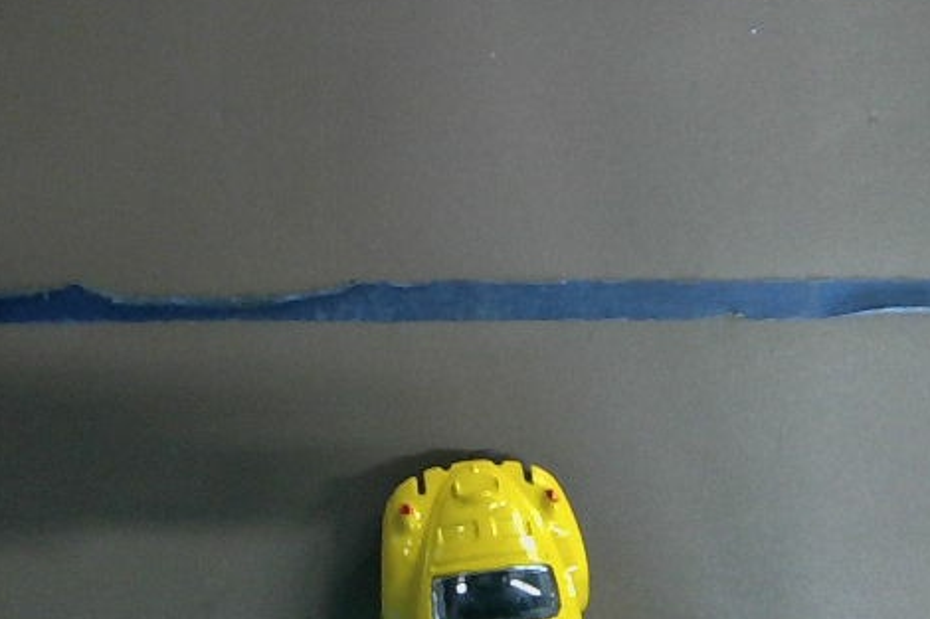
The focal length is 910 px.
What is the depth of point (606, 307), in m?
0.221
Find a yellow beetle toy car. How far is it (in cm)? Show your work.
Location: (485, 570)
Edges: (382, 578), (588, 578)
Size in the image = 588 − 382 = 206 px
True size ≈ 4.4 cm
Distance from the camera = focal length × true size / size in the image = 910 × 4.4 / 206 = 19.4 cm
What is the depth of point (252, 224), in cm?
21.3
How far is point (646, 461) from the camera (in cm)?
22.4
